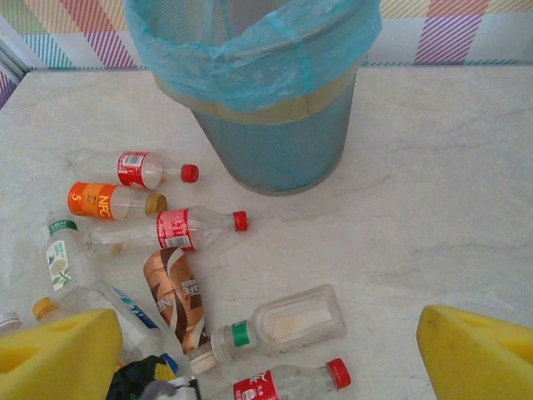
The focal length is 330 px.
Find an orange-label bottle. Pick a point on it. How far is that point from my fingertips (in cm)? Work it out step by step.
Where the fingertips would meet: at (267, 324), depth ≈ 9.3 cm
Orange-label bottle: at (89, 199), depth ≈ 51.2 cm
Ahead = object depth - fingertip depth = 51.2 - 9.3 = 41.9 cm
Right of the fingertips ≈ -27.4 cm
Down from the fingertips ≈ -3.8 cm
Straight-line distance = √(ahead² + right² + down²) = √(41.9² + (-27.4)² + (-3.8)²) = 50.2 cm
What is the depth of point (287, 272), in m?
0.465
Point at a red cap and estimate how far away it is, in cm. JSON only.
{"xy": [337, 367], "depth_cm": 37.2}
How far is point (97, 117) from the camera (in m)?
0.692
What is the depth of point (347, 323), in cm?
42.1
